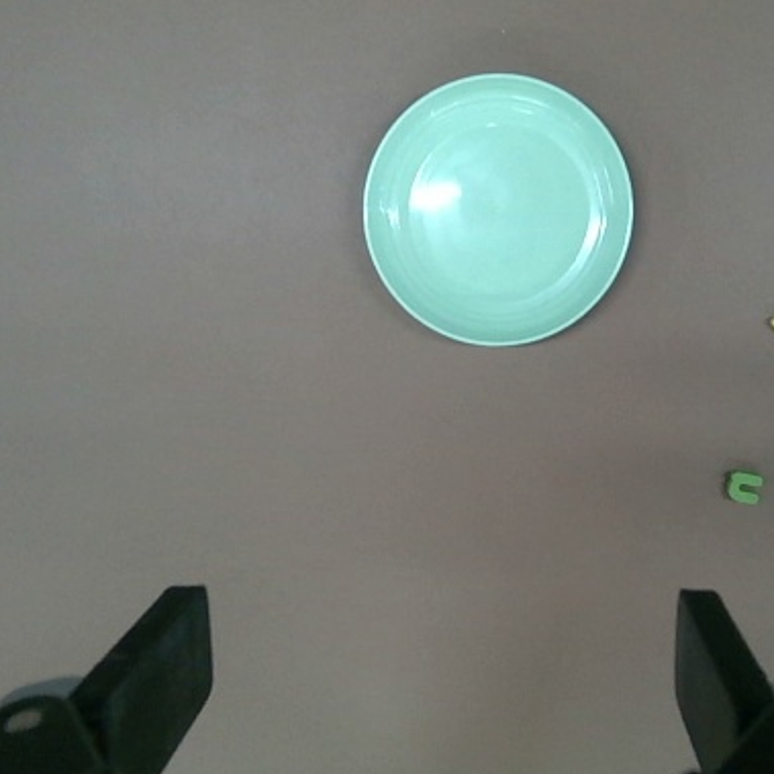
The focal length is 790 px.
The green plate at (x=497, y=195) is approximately 7.8 inches in width.
